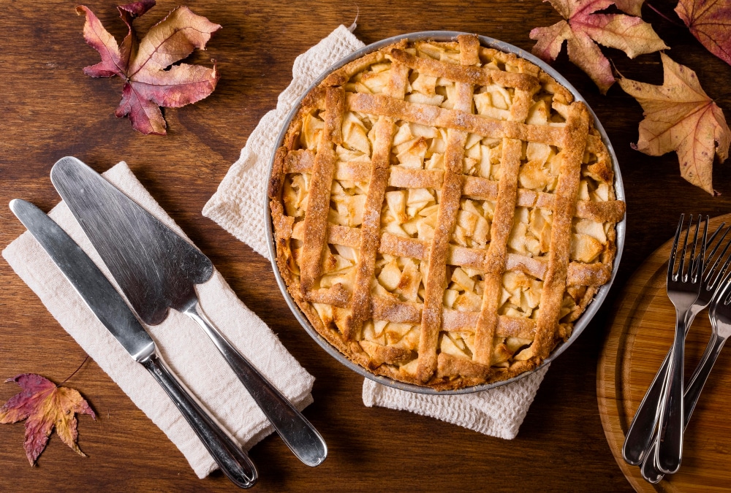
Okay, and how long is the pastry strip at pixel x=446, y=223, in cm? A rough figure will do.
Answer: ~23 cm.
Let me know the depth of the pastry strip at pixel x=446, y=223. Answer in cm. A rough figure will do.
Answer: ~44 cm.
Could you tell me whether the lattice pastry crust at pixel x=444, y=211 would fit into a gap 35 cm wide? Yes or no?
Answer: Yes.
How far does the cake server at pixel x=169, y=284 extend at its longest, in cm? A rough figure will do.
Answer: ~30 cm.
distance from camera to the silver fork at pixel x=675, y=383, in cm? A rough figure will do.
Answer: ~46 cm.
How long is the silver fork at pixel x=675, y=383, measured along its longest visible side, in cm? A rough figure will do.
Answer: ~18 cm.
